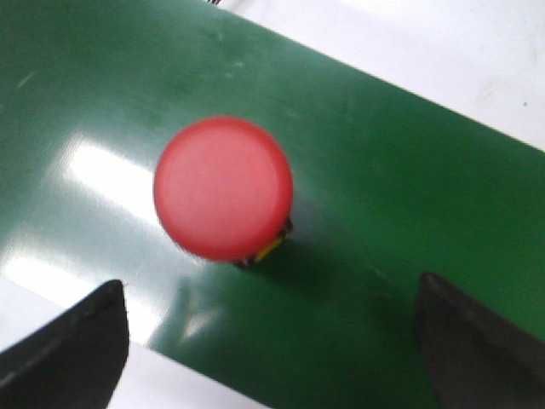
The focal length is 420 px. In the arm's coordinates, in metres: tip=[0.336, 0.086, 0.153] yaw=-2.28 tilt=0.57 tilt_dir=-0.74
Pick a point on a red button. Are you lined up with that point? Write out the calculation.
Red button: at (224, 185)
Where the gripper would land: (276, 300)
Offset right in the picture ~ -0.011 m
Offset up in the picture ~ 0.027 m
Picture right, in the arm's axes = (cos(yaw), sin(yaw)) = (cos(-2.28), sin(-2.28)) = (-0.651, -0.759)
Picture up, in the arm's axes = (-sin(yaw), cos(yaw)) = (0.759, -0.651)
Move = offset right * picture right + offset up * picture up = -0.011 * (-0.651, -0.759) + 0.027 * (0.759, -0.651) = (0.028, -0.009) m
Goal = tip + move = (0.336, 0.086) + (0.028, -0.009) = (0.364, 0.077) m
Length of the move = sqrt(0.028**2 + (-0.009)**2) = 0.029 m
Lined up (within 0.02 m)? 0.029 >= 0.02, so no
